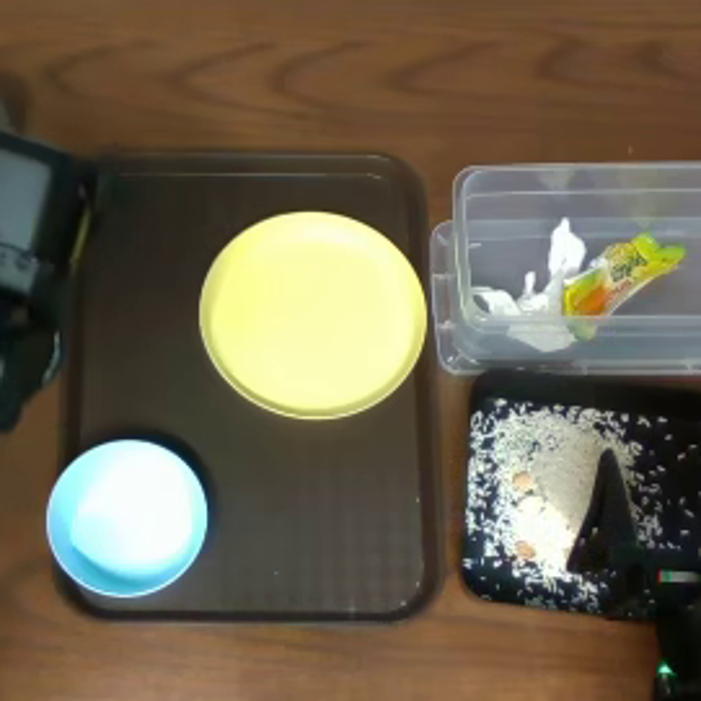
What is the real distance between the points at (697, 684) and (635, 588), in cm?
6.2
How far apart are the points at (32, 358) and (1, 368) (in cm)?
3.5
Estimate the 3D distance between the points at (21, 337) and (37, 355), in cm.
2.8
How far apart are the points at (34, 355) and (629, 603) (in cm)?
40.5
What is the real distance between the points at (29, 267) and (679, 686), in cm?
44.2
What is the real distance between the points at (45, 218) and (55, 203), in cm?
0.9
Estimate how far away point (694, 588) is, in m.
0.689
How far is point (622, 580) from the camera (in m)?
0.695
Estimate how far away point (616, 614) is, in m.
0.729
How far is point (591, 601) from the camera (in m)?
0.736
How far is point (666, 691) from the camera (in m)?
0.688
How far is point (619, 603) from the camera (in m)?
0.709
